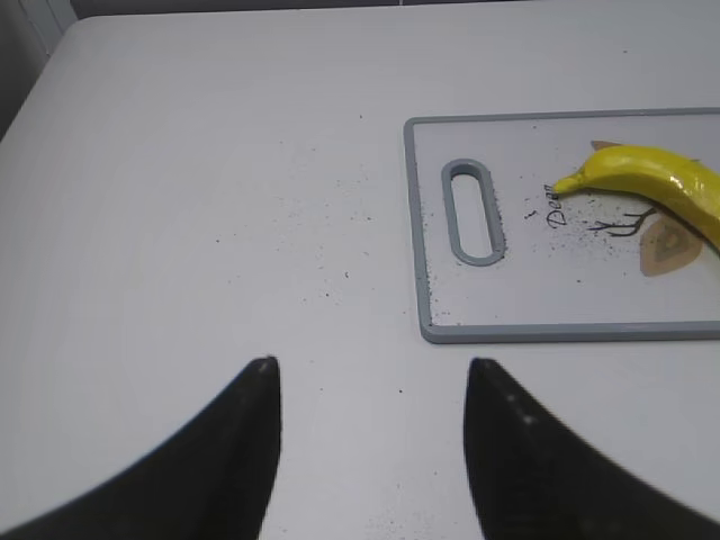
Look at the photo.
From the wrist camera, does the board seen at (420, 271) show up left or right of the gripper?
Right
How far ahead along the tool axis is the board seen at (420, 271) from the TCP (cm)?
27.0 centimetres
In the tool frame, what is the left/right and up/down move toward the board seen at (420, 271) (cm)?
3.8 centimetres right; 8.0 centimetres down
